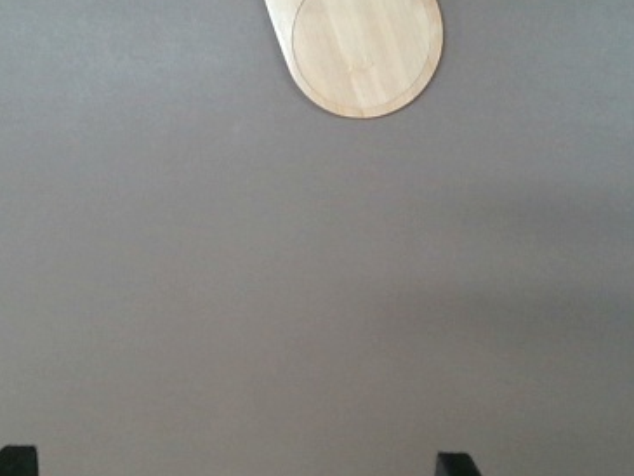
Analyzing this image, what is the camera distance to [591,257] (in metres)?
0.622

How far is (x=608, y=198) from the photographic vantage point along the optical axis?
2.010ft

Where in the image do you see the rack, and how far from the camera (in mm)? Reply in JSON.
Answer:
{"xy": [353, 2], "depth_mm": 575}

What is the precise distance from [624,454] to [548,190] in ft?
0.877

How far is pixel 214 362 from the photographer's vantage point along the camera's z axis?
0.646 meters

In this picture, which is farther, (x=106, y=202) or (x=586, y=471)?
(x=586, y=471)

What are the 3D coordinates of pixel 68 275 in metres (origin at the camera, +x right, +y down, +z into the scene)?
(-0.238, 0.036, 0.633)

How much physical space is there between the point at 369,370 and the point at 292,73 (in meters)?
0.285

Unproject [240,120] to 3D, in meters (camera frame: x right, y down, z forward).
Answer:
(-0.069, -0.106, 0.604)

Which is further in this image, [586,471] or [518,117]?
[586,471]

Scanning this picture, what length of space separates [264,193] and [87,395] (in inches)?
10.57

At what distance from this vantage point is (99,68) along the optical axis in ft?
1.961

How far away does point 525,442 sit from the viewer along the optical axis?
2.149 feet

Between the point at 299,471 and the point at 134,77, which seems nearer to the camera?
the point at 134,77

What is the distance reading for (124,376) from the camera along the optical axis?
0.650m

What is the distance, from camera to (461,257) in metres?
0.624

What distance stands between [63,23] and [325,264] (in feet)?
1.059

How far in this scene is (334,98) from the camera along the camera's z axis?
0.591 metres
